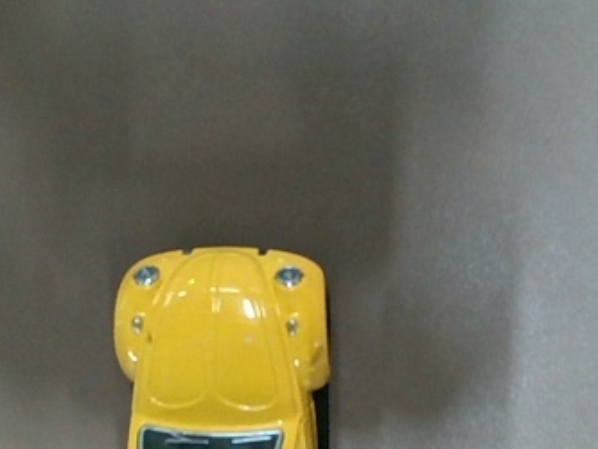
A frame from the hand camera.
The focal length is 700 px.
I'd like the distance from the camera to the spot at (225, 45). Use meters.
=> 0.155 m
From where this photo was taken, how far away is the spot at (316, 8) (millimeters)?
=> 152 mm
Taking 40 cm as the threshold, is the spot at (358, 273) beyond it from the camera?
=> no
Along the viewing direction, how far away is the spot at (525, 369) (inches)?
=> 6.2 in
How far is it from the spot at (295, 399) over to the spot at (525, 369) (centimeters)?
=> 6.0 cm
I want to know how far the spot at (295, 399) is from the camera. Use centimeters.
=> 12.8 cm
